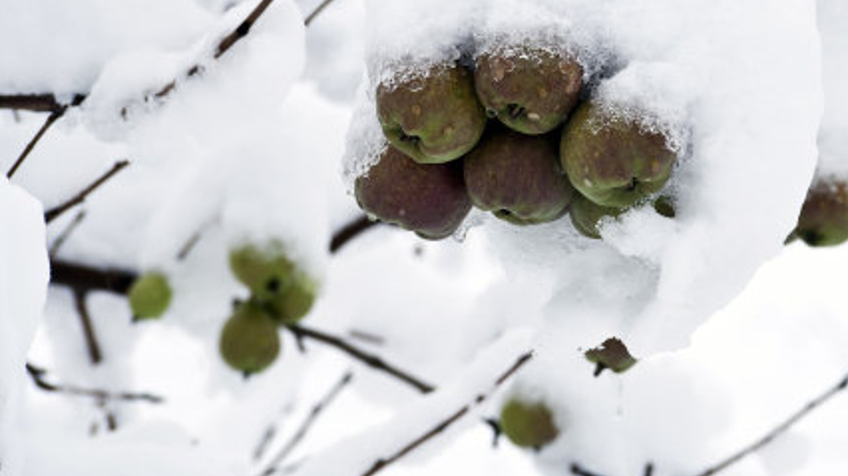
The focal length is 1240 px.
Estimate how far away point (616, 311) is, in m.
0.68
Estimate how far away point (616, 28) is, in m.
0.64
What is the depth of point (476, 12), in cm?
64.0
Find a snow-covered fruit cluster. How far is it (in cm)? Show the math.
Position in the image: (506, 144)
Edge pixels: (383, 148), (673, 152)
Size in the image = sqrt((673 - 383)**2 + (152 - 148)**2) = 290 px
Real size ~ 15.1 cm
Depth = focal length * real size / size in the image = 1240 * 15.1 / 290 = 64.6 cm
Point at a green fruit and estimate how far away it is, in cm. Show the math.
Position in the image: (415, 194)
Edge pixels: (357, 180), (470, 210)
Size in the image = sqrt((470 - 357)**2 + (210 - 180)**2) = 117 px
Real size ~ 6.5 cm
Depth = focal length * real size / size in the image = 1240 * 6.5 / 117 = 68.9 cm
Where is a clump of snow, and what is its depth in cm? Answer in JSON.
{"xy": [618, 8], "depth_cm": 63.9}
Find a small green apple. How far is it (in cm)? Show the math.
Position in the image: (614, 156)
Edge pixels: (564, 130), (665, 184)
Size in the image = sqrt((665 - 564)**2 + (184 - 130)**2) = 115 px
Real size ~ 5.8 cm
Depth = focal length * real size / size in the image = 1240 * 5.8 / 115 = 62.5 cm
